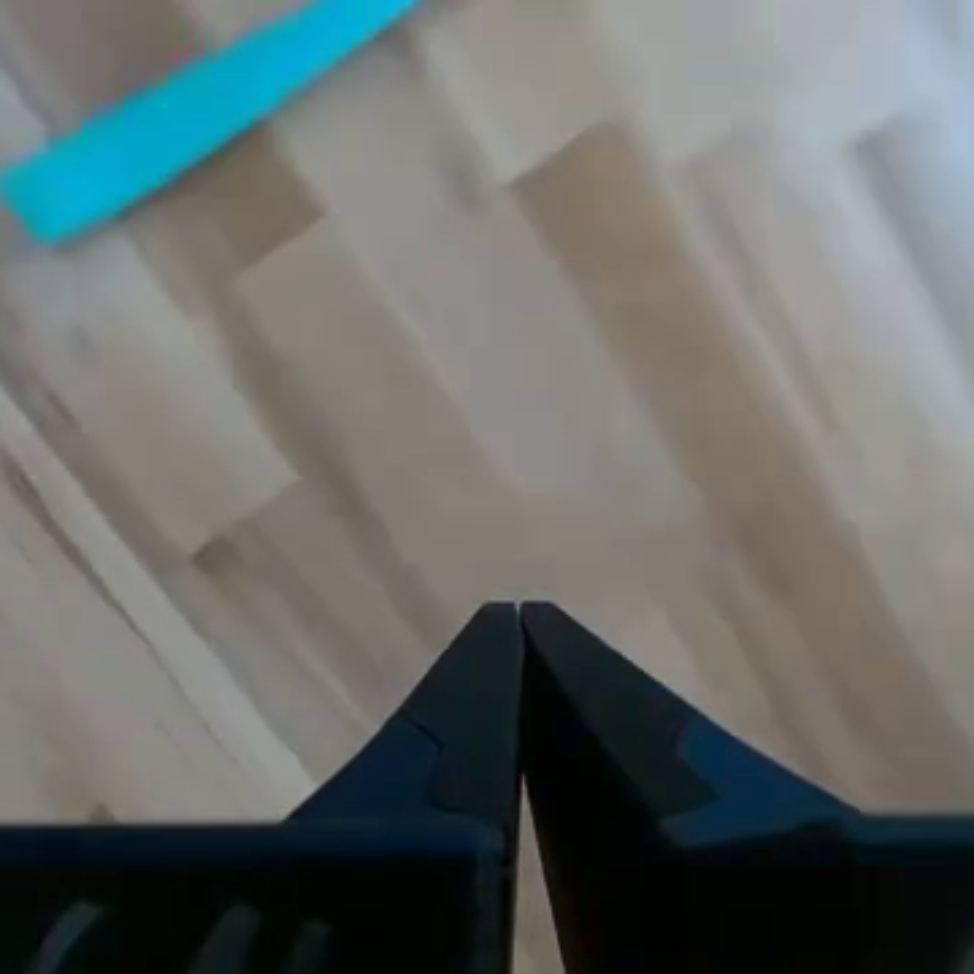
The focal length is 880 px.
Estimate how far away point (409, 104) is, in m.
0.222
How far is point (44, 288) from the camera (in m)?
0.207
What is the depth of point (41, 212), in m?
0.196
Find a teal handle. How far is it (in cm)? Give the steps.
Position in the image: (147, 139)
Edges: (191, 67), (233, 136)
Apparent span = sqrt((233 - 191)^2 + (136 - 67)^2) = 81 px
True span: about 1.8 cm
Distance from the camera = focal length * true span / apparent span = 880 * 1.8 / 81 = 19.6 cm
